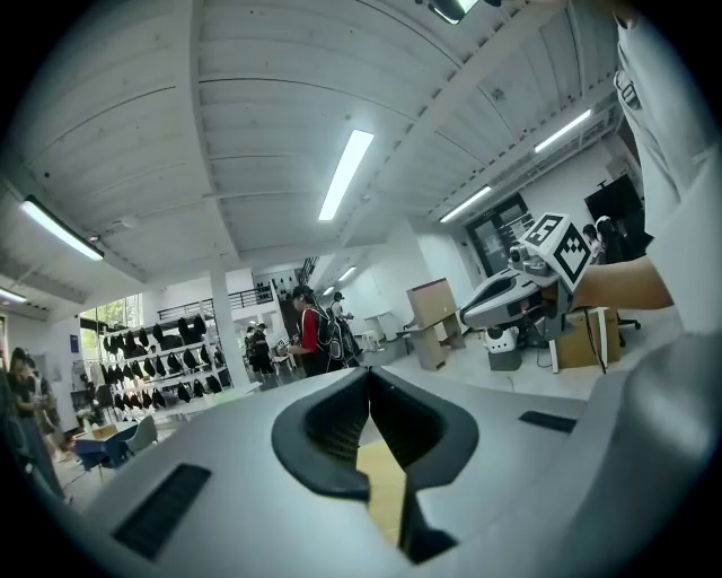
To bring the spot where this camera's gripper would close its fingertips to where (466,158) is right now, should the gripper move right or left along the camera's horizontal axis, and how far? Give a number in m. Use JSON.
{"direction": "right", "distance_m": 1.604}

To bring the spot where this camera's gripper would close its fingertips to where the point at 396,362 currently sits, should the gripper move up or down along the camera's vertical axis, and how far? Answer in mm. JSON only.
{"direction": "down", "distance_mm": 1519}

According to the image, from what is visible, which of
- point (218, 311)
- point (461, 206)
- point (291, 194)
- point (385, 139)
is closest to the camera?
point (385, 139)

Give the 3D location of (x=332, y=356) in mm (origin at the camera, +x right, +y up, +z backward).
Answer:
(-259, -600, -1392)

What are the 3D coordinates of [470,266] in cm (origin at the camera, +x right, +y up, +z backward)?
(292.0, 52.5, -412.3)

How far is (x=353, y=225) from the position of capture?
2.908 meters

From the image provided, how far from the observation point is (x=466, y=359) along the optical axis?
2251 millimetres

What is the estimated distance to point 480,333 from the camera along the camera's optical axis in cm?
297.4

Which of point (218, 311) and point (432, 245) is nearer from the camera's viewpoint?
point (218, 311)

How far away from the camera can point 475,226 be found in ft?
14.149

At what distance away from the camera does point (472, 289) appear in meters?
3.863

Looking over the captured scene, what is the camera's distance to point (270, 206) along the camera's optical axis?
1.936m

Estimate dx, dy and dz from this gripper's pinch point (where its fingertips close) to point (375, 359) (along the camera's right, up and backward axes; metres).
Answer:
(0.254, -1.452, -3.229)

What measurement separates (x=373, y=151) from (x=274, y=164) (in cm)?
108.5

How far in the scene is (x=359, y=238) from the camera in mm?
3760

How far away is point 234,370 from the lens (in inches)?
83.46

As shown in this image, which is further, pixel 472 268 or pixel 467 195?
pixel 472 268

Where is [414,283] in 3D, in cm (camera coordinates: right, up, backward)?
(114.9, 5.6, -365.5)

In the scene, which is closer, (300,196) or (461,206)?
(300,196)

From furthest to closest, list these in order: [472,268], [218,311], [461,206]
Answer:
[472,268], [461,206], [218,311]

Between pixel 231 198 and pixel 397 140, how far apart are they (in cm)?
198.5

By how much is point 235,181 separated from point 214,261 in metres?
1.678

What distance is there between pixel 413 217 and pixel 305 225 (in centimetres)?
232.6

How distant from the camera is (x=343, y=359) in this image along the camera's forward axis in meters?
1.427

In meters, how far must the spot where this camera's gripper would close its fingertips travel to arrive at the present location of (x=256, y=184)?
2.185

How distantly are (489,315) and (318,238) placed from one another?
3.349 metres

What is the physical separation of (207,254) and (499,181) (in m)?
5.747
